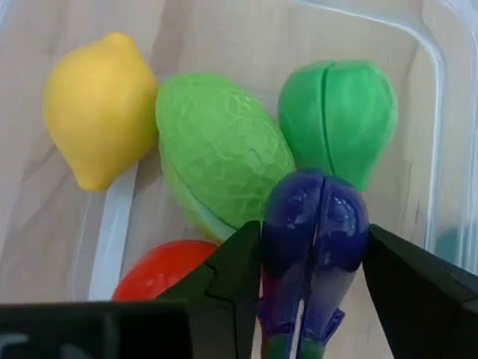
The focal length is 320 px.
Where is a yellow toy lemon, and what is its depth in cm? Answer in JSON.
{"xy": [101, 91], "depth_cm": 11.5}
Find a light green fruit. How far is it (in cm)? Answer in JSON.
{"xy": [226, 156], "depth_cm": 11.7}
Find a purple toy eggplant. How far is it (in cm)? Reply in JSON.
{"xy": [315, 223], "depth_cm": 8.4}
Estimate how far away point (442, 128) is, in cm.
17.6
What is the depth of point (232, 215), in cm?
12.1
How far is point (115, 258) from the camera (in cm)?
14.8
